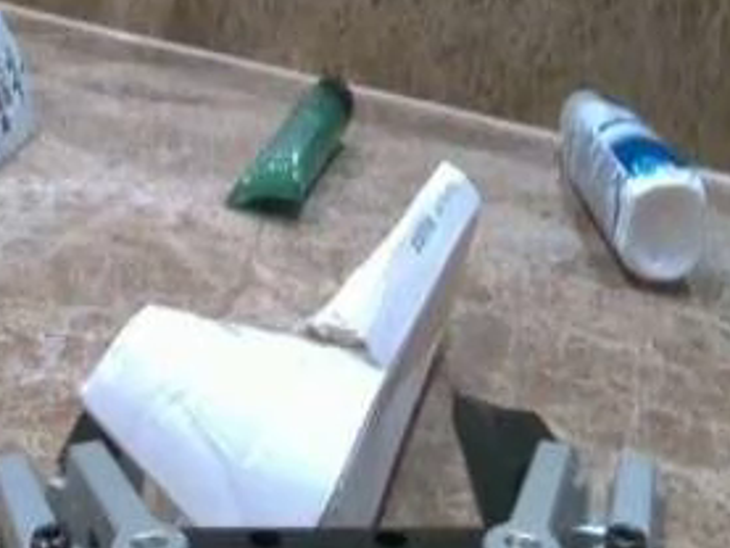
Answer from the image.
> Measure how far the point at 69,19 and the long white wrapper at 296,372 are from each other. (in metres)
Somewhere around 0.445 metres.
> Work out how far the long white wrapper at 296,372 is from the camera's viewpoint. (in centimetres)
Its depth is about 20.4 centimetres.
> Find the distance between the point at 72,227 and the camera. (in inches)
Its depth is about 13.2 inches.
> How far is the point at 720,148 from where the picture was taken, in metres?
0.482 metres or so.
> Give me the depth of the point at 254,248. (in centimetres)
It's roughly 34.4 centimetres from the lens.
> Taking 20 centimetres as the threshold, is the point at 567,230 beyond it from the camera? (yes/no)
Yes
